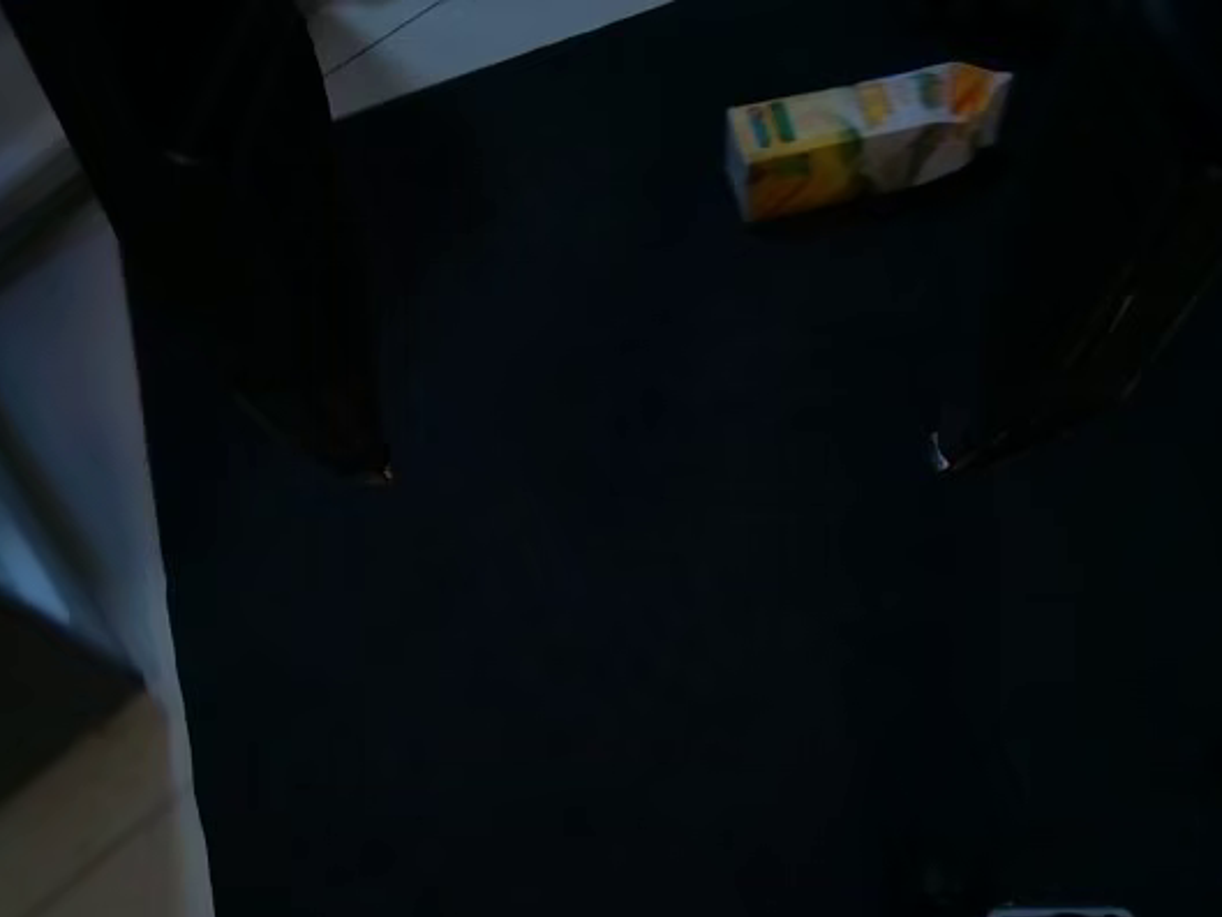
the yellow juice carton_width	3.3 in
the yellow juice carton len	8.5 in
the yellow juice carton depth	28.5 in
